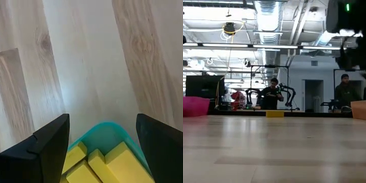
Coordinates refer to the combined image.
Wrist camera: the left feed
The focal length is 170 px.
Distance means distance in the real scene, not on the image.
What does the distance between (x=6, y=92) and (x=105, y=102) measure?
0.419 feet

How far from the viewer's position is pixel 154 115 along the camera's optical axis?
0.671ft

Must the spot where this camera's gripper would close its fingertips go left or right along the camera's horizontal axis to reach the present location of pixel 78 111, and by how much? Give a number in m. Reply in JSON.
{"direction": "left", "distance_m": 0.025}

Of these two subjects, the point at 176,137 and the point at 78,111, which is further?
the point at 78,111

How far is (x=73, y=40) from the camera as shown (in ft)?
0.690

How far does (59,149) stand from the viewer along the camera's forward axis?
8.0 centimetres

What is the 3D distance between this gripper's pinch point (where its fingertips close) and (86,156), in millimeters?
105

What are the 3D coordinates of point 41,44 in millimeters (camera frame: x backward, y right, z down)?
(-211, -65, -61)

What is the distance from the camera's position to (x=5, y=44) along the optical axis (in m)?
0.212

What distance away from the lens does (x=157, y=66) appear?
8.13 inches

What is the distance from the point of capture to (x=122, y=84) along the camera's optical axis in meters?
0.207

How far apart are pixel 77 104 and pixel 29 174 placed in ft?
0.519

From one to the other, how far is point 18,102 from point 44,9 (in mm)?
125

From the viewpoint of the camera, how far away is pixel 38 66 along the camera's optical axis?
0.210 meters

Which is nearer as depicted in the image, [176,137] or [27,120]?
[176,137]

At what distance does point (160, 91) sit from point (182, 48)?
60 millimetres

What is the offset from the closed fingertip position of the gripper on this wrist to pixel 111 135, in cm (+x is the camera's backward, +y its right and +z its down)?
(-9.4, 1.6, 3.4)

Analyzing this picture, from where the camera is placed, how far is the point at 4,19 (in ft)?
0.700

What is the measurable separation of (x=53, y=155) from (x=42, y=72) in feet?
0.510

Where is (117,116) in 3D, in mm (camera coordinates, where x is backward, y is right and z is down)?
(-206, 33, 31)

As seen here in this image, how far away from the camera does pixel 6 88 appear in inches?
8.29

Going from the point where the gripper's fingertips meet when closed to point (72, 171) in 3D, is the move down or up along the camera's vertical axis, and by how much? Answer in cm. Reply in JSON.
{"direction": "down", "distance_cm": 6.6}

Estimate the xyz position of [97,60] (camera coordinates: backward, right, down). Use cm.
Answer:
(-20.9, 0.8, -3.9)

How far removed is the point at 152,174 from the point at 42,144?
0.199ft
